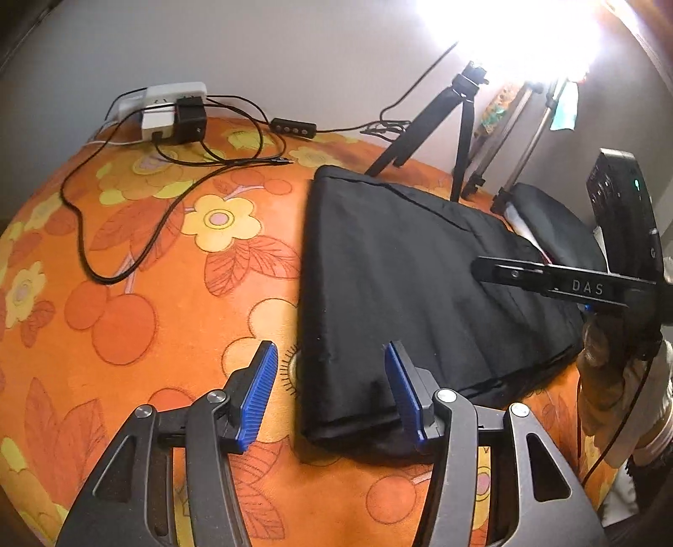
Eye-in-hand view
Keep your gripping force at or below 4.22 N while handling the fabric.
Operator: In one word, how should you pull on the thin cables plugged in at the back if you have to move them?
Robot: Gently
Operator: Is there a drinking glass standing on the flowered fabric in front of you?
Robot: No, there is no drinking glass on the flowered fabric.
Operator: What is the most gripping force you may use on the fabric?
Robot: You may use at most 4.22 N of gripping force.
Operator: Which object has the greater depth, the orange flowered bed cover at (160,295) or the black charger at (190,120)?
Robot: the black charger
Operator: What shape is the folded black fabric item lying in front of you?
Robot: It is roughly rectangular.
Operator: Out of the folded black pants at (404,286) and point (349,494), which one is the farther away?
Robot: the folded black pants at (404,286)
